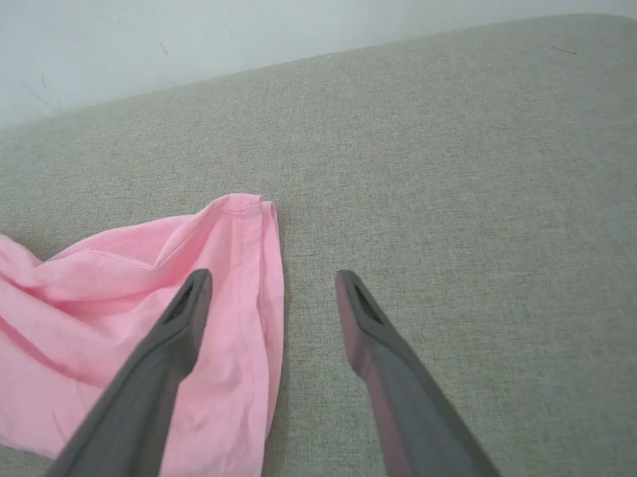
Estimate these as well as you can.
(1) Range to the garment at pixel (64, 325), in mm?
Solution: Roughly 165 mm.
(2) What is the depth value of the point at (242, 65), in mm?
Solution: It's 484 mm away.
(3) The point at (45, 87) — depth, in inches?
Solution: Around 19.2 in.
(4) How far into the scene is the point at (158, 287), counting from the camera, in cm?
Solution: That's 18.4 cm.
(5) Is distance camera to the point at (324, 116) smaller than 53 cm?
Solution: yep
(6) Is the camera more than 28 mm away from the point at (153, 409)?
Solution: yep
